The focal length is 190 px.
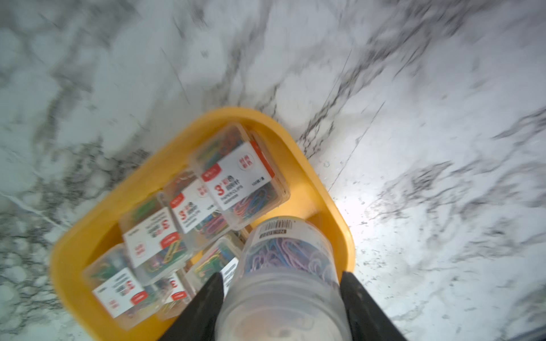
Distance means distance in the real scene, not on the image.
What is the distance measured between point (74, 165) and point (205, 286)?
226mm

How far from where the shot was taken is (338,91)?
169 millimetres

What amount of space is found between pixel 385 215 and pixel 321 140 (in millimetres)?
97

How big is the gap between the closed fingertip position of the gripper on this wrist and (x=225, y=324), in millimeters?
36

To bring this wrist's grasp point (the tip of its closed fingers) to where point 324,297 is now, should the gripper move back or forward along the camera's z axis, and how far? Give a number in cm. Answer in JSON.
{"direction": "back", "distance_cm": 3.0}

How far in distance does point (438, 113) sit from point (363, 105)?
0.217 ft

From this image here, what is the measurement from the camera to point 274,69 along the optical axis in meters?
0.169

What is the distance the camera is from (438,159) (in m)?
0.177

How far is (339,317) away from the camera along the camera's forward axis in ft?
0.208

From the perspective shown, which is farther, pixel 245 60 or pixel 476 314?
pixel 476 314

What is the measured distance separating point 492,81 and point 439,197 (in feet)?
0.328

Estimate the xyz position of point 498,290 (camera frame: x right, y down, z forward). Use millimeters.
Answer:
(234, 117, 203)

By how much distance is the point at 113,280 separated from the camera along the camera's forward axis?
0.168 m

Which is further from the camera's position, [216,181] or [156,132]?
[156,132]

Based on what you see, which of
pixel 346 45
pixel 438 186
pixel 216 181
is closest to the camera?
pixel 216 181

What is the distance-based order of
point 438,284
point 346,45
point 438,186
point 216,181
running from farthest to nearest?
point 438,284
point 438,186
point 346,45
point 216,181

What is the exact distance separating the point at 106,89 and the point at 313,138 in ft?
0.664

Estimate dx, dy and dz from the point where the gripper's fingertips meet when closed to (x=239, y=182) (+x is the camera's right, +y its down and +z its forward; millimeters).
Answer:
(-29, -44, 44)

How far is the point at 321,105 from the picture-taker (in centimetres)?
17.3

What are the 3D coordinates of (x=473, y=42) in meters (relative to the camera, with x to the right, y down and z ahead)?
(0.158, -0.101, 0.155)

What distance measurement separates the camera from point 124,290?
0.552ft

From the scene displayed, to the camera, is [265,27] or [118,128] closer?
[265,27]

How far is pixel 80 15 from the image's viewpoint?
169mm

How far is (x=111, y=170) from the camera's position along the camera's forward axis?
0.199 metres

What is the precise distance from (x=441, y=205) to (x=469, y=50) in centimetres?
12.8

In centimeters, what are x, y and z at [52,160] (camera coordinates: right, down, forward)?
(-23.9, -1.3, 20.1)

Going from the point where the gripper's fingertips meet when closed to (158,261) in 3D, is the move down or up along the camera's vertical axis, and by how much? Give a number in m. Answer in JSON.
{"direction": "down", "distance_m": 0.022}
